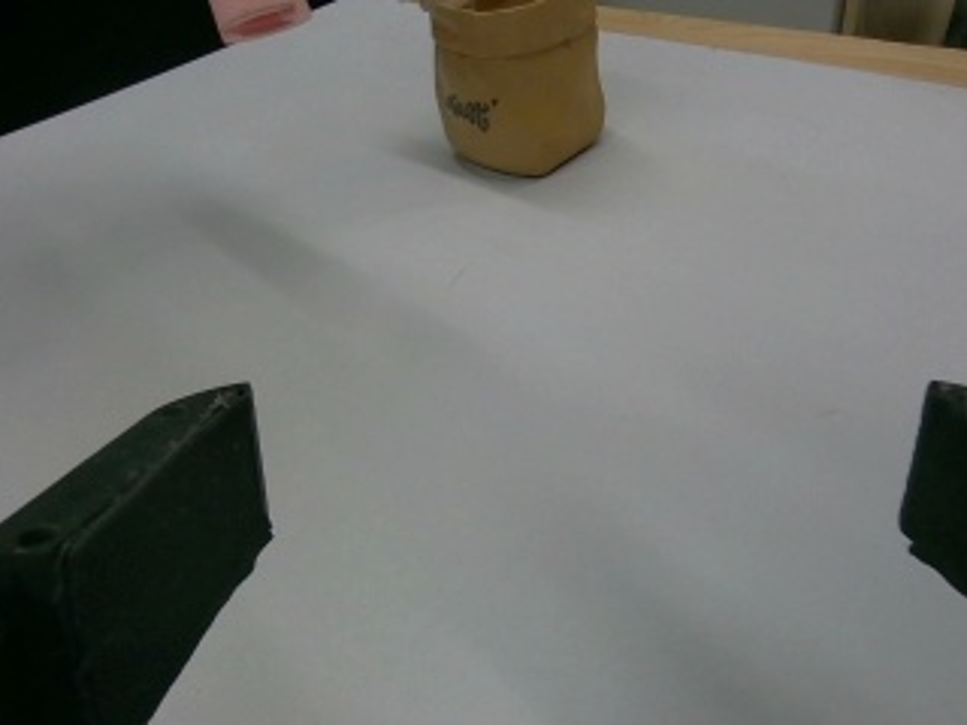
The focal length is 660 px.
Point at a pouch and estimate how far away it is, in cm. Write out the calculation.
Pixel: (515, 83)
Opposite edges: (436, 89), (599, 89)
Apparent span = 599 - 436 = 163 px
Physical span ≈ 7.7 cm
Distance = focal length × physical span / apparent span = 660 × 7.7 / 163 = 31.2 cm
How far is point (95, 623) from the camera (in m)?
0.059
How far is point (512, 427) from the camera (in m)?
0.207
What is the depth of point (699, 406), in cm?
20.0
